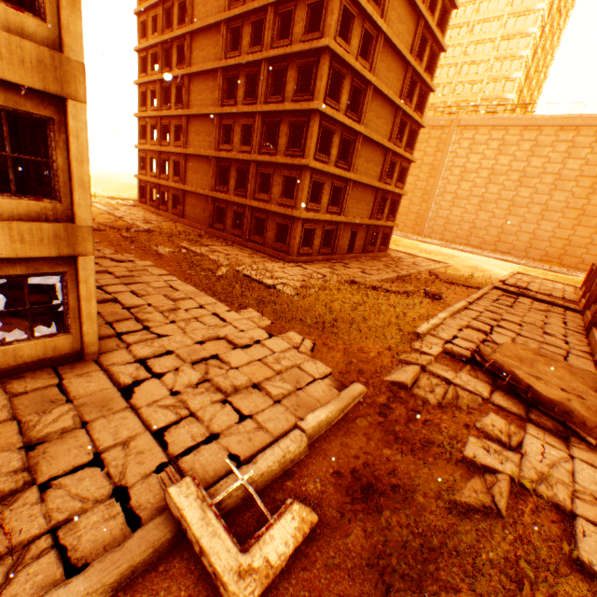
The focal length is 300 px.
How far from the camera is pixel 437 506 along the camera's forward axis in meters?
5.02

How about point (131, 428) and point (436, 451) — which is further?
point (436, 451)

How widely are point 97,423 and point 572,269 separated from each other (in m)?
54.0

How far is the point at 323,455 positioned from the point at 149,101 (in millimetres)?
37362

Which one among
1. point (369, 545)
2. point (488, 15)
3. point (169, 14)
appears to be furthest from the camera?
point (488, 15)

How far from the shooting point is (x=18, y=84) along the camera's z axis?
5.06m

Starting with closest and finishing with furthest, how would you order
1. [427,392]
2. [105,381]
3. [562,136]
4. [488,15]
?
[105,381], [427,392], [562,136], [488,15]

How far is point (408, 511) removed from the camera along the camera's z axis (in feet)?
15.9

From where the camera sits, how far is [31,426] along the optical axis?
533 cm

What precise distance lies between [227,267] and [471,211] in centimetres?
4561

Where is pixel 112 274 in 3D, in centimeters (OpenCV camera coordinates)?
(-836, -107, 1341)

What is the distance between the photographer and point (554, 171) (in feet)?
133

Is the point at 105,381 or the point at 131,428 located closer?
the point at 131,428

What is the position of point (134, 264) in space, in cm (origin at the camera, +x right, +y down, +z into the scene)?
(-840, -175, 1532)

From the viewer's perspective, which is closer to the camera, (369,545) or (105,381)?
(369,545)

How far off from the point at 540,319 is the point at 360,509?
15726 millimetres

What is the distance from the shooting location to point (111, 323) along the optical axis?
9.34 m

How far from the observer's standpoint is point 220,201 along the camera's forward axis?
82.7 ft

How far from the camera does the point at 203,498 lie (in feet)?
14.1

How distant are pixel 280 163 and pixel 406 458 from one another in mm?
18698

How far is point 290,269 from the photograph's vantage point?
61.5 feet

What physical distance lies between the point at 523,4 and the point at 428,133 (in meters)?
23.5

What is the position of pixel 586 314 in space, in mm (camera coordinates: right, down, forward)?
(16600, 942, 17219)
